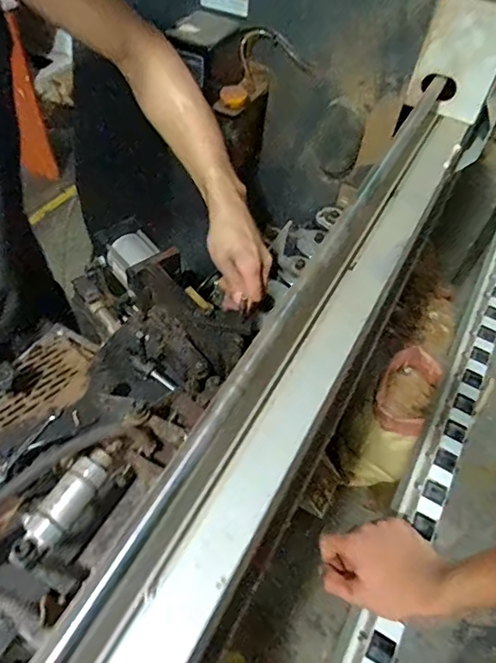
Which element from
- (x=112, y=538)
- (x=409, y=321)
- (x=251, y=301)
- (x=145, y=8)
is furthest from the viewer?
(x=409, y=321)

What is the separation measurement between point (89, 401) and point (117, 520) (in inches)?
8.99

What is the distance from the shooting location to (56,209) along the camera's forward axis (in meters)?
2.219

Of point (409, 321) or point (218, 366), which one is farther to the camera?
point (409, 321)

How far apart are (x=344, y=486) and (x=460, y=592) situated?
40.07 inches

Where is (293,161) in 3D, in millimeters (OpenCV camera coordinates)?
(79, -295, 882)

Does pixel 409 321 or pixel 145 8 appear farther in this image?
pixel 409 321

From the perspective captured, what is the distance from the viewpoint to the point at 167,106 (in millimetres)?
661

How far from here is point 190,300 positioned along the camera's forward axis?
0.658 metres

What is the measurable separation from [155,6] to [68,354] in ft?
1.911

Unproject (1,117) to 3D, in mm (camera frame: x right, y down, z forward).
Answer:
(-322, -279, 646)

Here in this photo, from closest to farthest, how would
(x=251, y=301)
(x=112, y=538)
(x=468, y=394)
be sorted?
(x=112, y=538) → (x=251, y=301) → (x=468, y=394)

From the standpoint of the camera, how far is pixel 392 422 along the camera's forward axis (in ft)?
4.202

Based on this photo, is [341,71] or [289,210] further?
[289,210]

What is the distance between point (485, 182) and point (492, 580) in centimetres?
178.3

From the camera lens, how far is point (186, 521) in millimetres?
346

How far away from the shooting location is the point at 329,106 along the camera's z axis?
776mm

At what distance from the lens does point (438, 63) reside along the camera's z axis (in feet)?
2.230

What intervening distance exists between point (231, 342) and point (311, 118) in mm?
422

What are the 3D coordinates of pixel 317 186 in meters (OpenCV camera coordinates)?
(0.121, -0.254, 0.891)

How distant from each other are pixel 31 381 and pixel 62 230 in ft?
5.390

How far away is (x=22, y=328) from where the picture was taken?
2.575 ft

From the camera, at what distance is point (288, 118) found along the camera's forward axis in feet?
2.737
